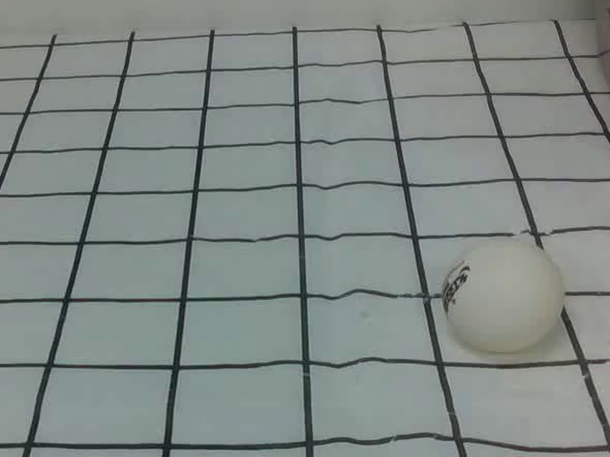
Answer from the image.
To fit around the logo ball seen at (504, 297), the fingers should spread 4.0 cm.
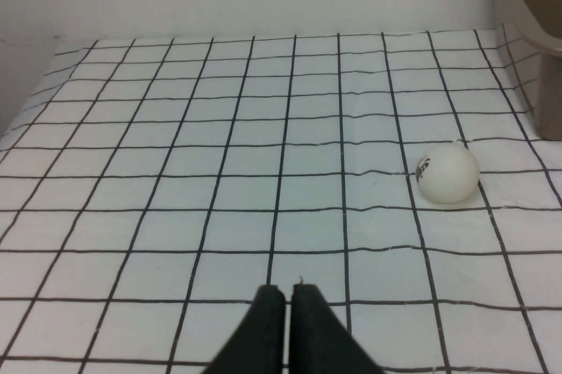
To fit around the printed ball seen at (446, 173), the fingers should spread 4.0 cm.
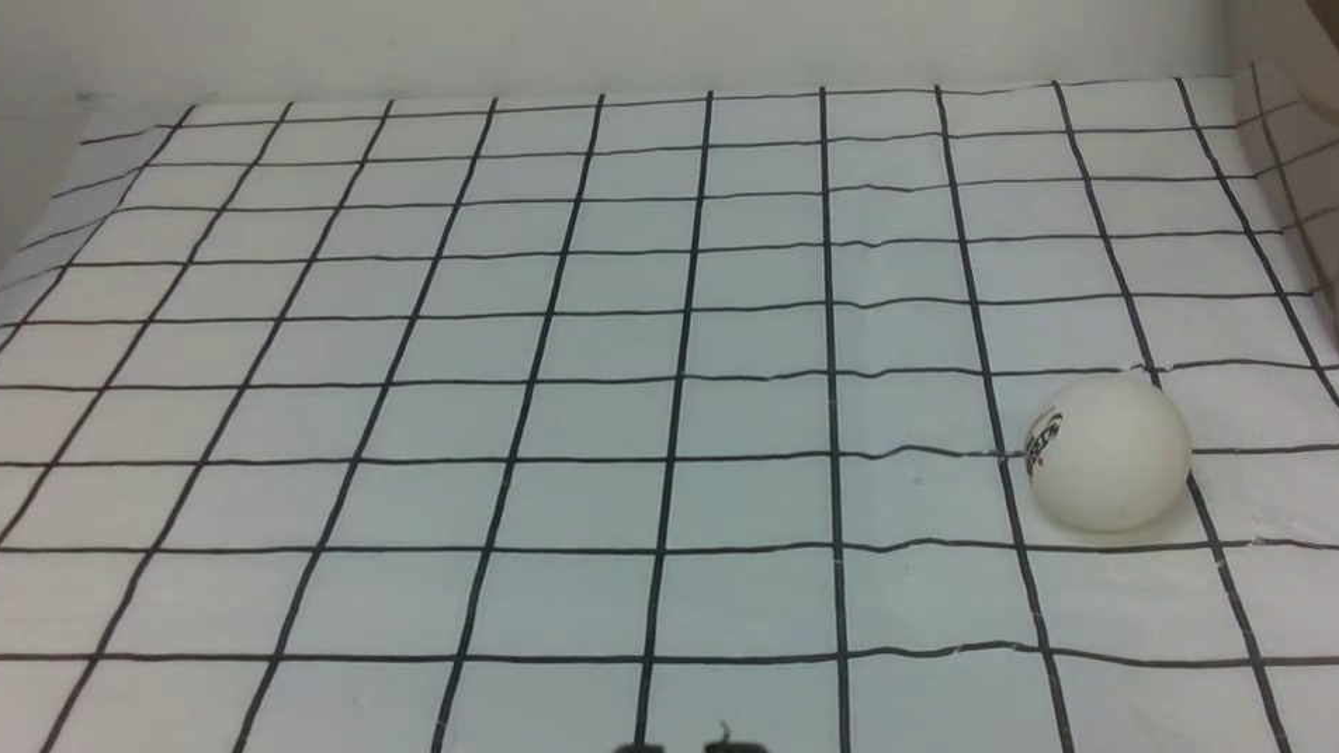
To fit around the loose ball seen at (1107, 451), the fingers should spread 4.0 cm.
